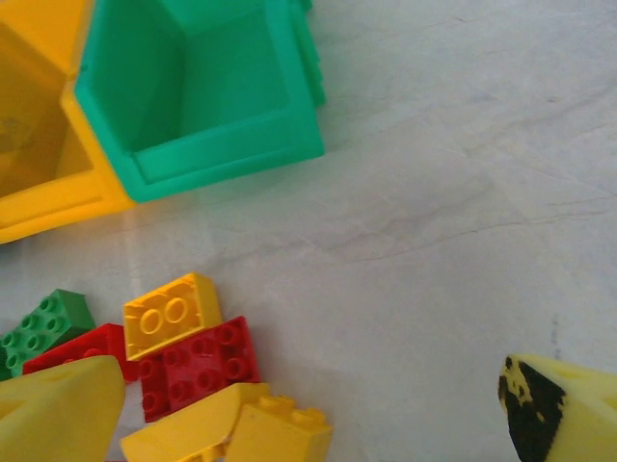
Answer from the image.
[request] Is it true that the red lego brick seen at (194, 368) is anywhere but the left half of the image?
[A] no
[B] yes
[reply] A
[request] After swapping the green brick seen at (61, 318) with the red lego brick seen at (194, 368), is the red lego brick seen at (194, 368) on the left or right side of the green brick seen at (61, 318), as seen by the camera?
[A] left
[B] right
[reply] A
